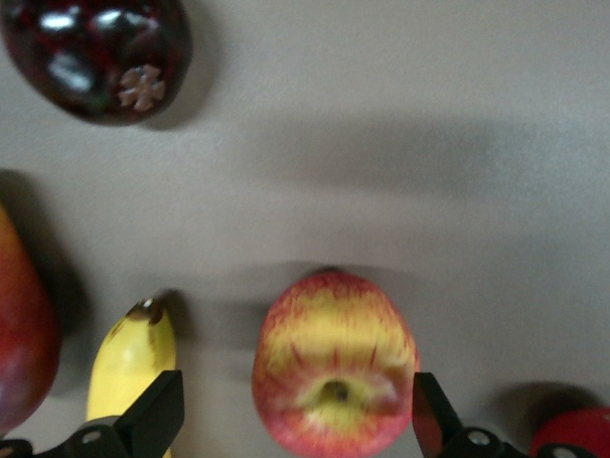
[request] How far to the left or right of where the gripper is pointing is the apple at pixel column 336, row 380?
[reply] right 0.6 in
